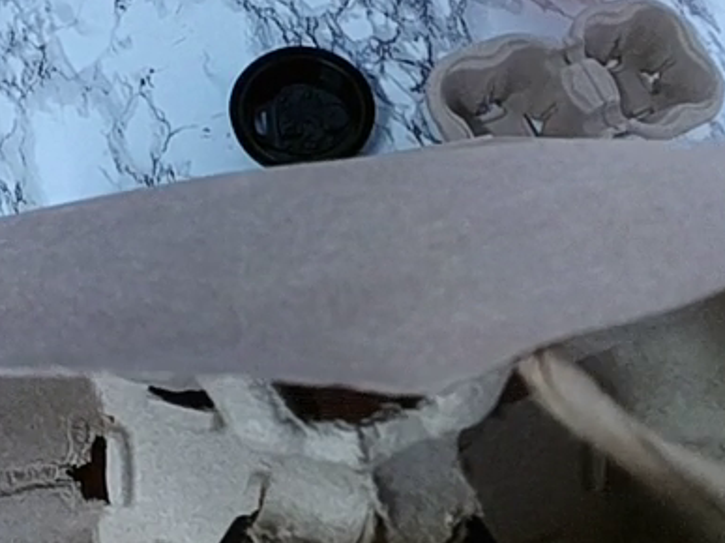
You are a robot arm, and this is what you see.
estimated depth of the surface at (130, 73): 409 mm.
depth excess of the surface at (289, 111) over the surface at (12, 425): 287 mm.
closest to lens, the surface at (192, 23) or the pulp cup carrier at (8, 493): The pulp cup carrier at (8, 493).
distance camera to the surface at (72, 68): 408 mm.
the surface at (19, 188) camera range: 382 mm.
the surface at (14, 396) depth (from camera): 114 mm.
